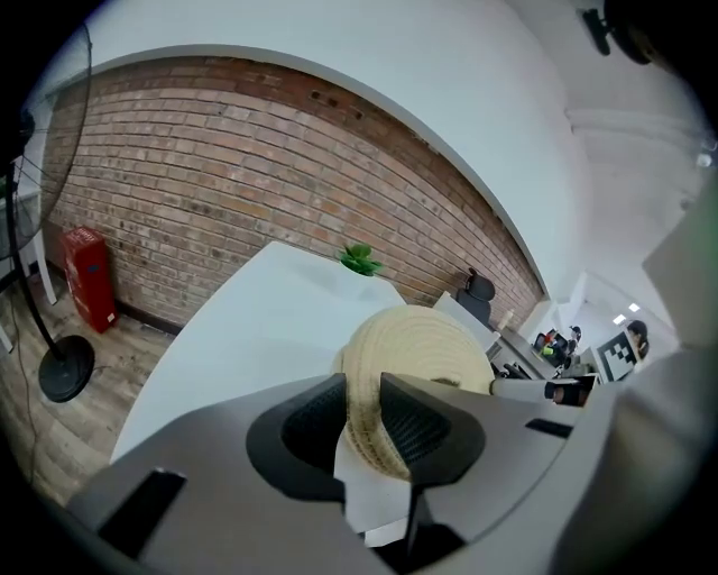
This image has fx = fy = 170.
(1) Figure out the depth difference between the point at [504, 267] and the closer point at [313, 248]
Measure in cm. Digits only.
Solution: 41.2
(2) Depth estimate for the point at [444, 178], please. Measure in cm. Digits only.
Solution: 72.0
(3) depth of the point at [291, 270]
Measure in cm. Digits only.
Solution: 51.8
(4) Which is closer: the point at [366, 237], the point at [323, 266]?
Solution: point at [323, 266]
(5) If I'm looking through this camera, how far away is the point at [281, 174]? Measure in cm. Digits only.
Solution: 56.4
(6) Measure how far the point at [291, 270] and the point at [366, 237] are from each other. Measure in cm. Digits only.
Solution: 41.0
